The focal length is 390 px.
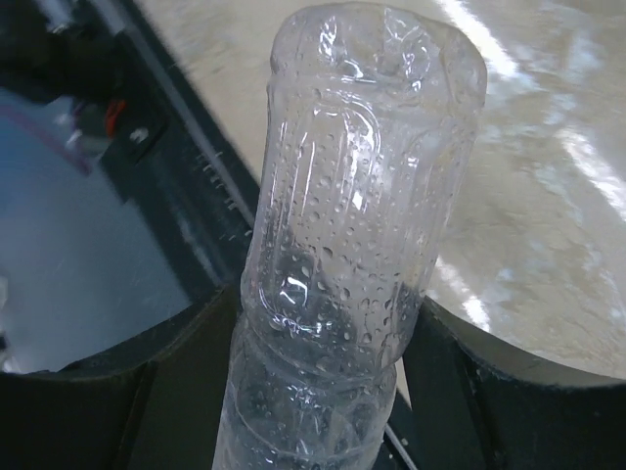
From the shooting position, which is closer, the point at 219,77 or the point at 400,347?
the point at 400,347

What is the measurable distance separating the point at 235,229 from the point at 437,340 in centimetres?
30.4

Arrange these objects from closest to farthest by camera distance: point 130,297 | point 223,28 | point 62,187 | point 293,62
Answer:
point 293,62 → point 223,28 → point 130,297 → point 62,187

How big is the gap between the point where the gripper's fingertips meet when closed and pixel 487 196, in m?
0.174

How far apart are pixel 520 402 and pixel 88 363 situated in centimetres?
7.2

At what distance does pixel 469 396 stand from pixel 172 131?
39.8 cm

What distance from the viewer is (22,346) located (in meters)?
0.598

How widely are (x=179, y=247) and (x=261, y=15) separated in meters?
0.238

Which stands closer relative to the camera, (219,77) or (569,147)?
(569,147)

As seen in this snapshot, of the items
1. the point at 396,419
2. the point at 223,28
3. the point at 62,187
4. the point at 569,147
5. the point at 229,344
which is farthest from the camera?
the point at 62,187

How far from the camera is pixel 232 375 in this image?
11.7cm

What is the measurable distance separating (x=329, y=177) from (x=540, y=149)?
0.218m

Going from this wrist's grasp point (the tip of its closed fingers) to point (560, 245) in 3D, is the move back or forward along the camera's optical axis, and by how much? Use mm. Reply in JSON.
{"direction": "forward", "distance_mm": 100}

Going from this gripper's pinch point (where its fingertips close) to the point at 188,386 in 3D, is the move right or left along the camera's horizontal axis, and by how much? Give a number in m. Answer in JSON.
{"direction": "left", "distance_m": 0.027}

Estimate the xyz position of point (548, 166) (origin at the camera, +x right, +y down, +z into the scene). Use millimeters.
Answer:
(148, -48, 248)

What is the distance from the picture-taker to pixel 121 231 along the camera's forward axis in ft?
1.478

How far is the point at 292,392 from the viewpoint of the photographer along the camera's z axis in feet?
0.343

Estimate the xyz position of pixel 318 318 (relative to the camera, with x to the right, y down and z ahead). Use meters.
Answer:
(-0.001, 0.020, 0.099)

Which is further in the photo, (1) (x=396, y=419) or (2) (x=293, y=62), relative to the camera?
(1) (x=396, y=419)

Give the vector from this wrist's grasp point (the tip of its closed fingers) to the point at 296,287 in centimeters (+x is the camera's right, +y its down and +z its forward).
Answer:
(-0.5, -0.6, -5.1)

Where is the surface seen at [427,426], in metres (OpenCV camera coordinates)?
(0.026, 0.044, 0.091)

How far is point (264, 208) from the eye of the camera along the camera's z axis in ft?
0.333

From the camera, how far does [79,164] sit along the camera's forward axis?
0.477 meters

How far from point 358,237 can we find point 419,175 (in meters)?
0.020

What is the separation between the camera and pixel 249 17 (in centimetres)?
34.3

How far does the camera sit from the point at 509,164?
0.259 meters

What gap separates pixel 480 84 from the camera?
90 mm
